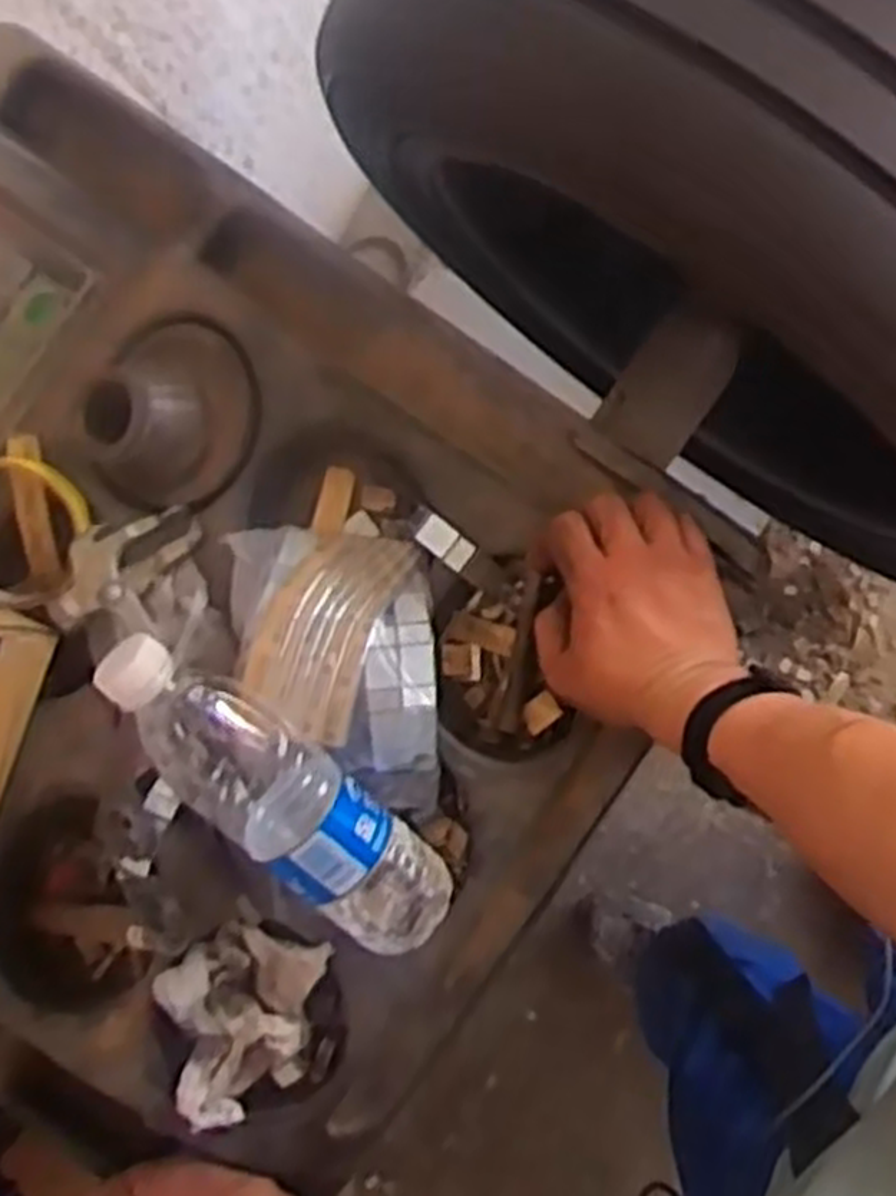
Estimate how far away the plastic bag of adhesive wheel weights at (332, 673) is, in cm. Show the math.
Opposite edges: (385, 537), (387, 807)
Physical span ≈ 15.2 cm
Span in the image = √((387 − 385)² + (807 − 537)²) = 270 px
Focal length ≈ 1110 px
Depth = focal length × physical span / span in the image = 1110 × 15.2 / 270 = 62.5 cm
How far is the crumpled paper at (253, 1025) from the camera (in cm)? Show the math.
Opposite edges: (237, 919), (237, 1124)
Physical span ≈ 11.4 cm
Span in the image = 1124 − 919 = 205 px
Depth = focal length × physical span / span in the image = 1110 × 11.4 / 205 = 61.7 cm
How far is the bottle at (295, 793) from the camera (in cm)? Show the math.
Opposite edges: (107, 653), (434, 929)
Physical span ≈ 22.2 cm
Span in the image = √((434 − 107)² + (929 − 653)²) = 428 px
Depth = focal length × physical span / span in the image = 1110 × 22.2 / 428 = 57.6 cm
